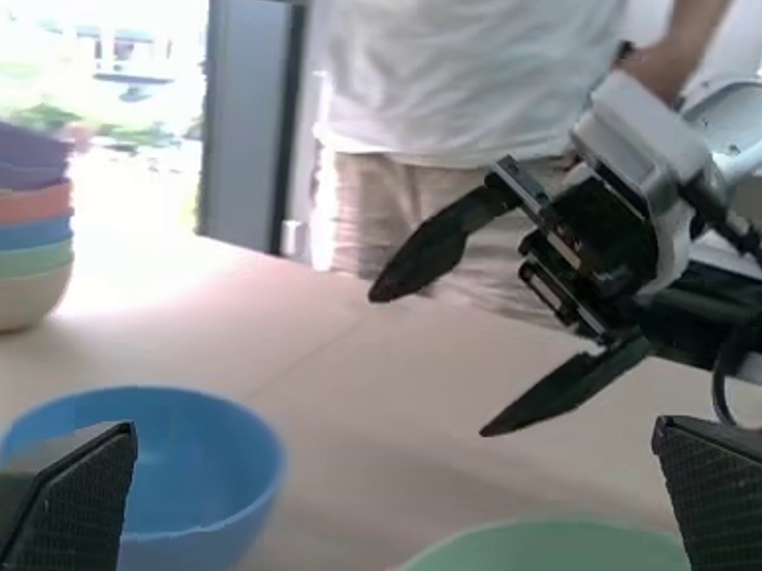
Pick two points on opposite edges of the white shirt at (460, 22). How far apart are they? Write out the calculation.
Real span ~ 34.9 cm
Opposite edges: (339, 6), (618, 45)
Span in pixels = sqrt((618 - 339)**2 + (45 - 6)**2) = 282 px
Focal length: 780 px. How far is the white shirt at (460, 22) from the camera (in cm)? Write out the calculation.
Distance = focal length * real span / span in pixels = 780 * 34.9 / 282 = 96.5 cm
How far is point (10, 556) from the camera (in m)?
0.067
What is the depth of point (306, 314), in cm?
68.6
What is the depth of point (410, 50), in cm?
95.3
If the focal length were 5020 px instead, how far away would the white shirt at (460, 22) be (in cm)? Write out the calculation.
Distance = focal length * real span / span in pixels = 5020 * 34.9 / 282 = 621.3 cm
